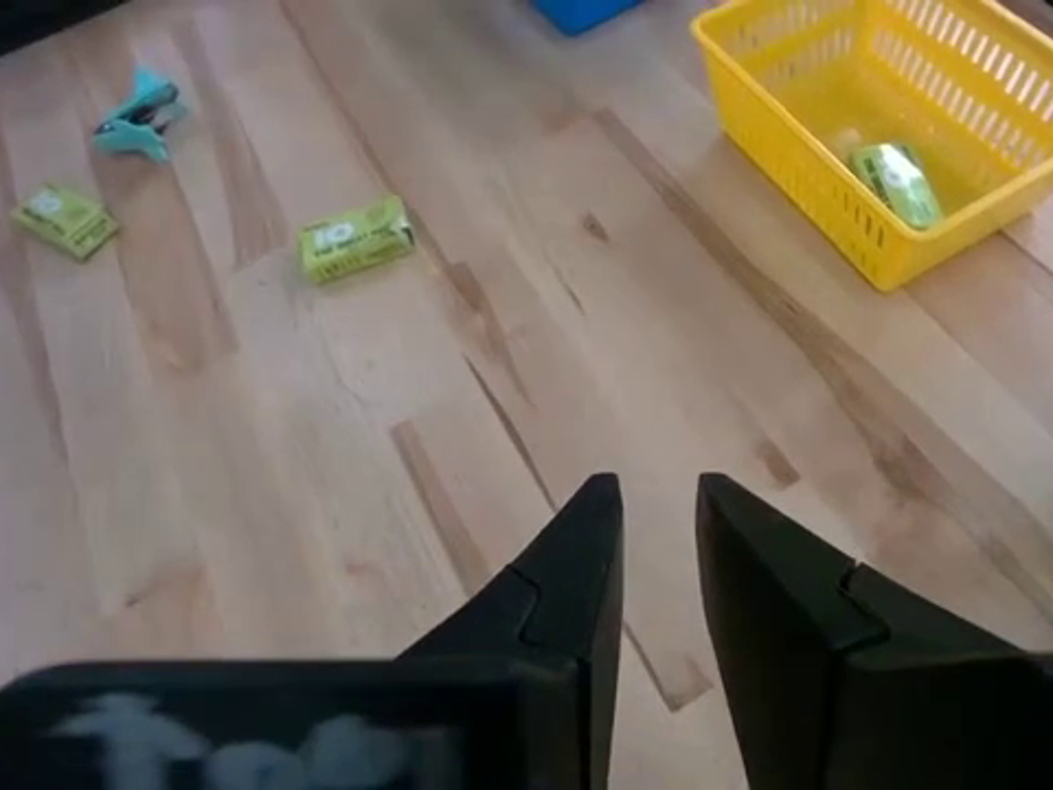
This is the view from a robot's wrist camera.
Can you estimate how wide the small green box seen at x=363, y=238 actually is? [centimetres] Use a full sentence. The small green box seen at x=363, y=238 is approximately 2.8 cm in width.
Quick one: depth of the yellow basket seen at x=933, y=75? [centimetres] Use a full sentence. The yellow basket seen at x=933, y=75 lies at roughly 33.7 cm from the camera.
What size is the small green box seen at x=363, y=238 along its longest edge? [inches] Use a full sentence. The overall length of the small green box seen at x=363, y=238 works out to 2.1 in.
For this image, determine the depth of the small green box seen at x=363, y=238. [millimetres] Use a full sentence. Seen from the camera, the small green box seen at x=363, y=238 lies at a depth of 338 mm.
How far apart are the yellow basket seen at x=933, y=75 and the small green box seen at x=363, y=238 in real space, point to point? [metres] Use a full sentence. Taking depth into account, the yellow basket seen at x=933, y=75 and the small green box seen at x=363, y=238 are 0.283 m apart.
